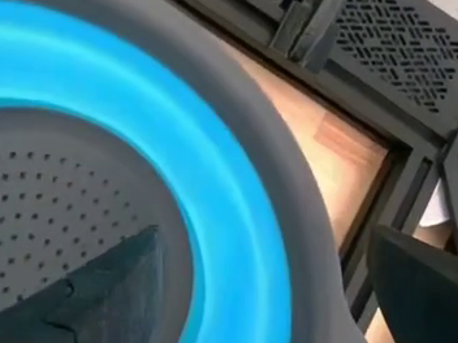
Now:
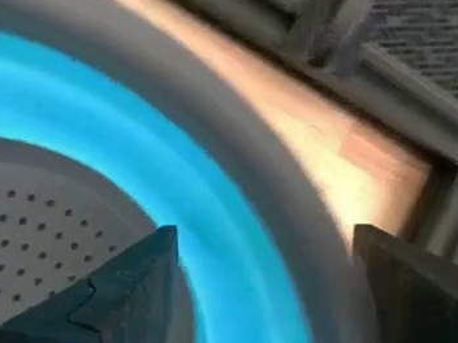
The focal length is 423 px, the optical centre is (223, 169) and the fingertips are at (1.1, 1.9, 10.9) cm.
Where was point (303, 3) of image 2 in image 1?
[286, 13]
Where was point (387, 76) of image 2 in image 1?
[355, 74]
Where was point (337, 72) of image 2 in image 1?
[309, 65]
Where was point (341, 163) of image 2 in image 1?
[316, 145]
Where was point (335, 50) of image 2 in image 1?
[309, 48]
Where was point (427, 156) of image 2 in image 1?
[384, 141]
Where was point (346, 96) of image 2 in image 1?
[319, 88]
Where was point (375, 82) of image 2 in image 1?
[343, 77]
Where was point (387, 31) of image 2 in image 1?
[363, 51]
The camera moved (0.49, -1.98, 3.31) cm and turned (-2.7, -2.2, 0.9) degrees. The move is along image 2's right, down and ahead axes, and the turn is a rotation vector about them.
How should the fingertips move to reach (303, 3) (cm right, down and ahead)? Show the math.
Match in image 1: (286, 13)
Lens distortion: small
Without the rotation = (286, 13) rotated by (2.7, 2.2, -0.9) degrees = (301, -12)
Shift in y = -12 - 3 = -15 px
Pixels from centre = -12 - 169 = -181 px
Depth = (focal length * move down - pixels from centre * move ahead) / shift = (423 * (-1.98) - (-181) * 3.31) / (-15) = (-837.54 - (-599.11)) / (-15) = -238.43 / (-15) = 15.9 cm
Right of the camera = (x - centre x) * depth / focal length = (303 - 223) * 15.9 / 423 = 3.0 cm
Down from the camera = (y - centre y) * depth / focal length = (3 - 169) * 15.9 / 423 = -6.2 cm
Offset = (right, down, depth) - fingertips = (3.0, -6.2, 15.9) - (1.1, 1.9, 10.9) = (1.9, -8.1, 5.0) cm
Is that point where the fingertips would close? no
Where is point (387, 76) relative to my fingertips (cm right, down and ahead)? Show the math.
Match in image 1: (355, 74)
Lens distortion: small
Without the rotation = (355, 74) rotated by (2.7, 2.2, -0.9) degrees = (373, 49)
Shift in y = 49 - 76 = -27 px
Pixels from centre = 49 - 169 = -120 px
Depth = (focal length * move down - pixels from centre * move ahead) / shift = (423 * (-1.98) - (-120) * 3.31) / (-27) = (-837.54 - (-397.2)) / (-27) = -440.34 / (-27) = 16.3 cm
Right of the camera = (x - centre x) * depth / focal length = (387 - 223) * 16.3 / 423 = 6.3 cm
Down from the camera = (y - centre y) * depth / focal length = (76 - 169) * 16.3 / 423 = -3.6 cm
Offset = (right, down, depth) - fingertips = (6.3, -3.6, 16.3) - (1.1, 1.9, 10.9) = (5.2, -5.5, 5.4) cm
Is that point where the fingertips would close? no
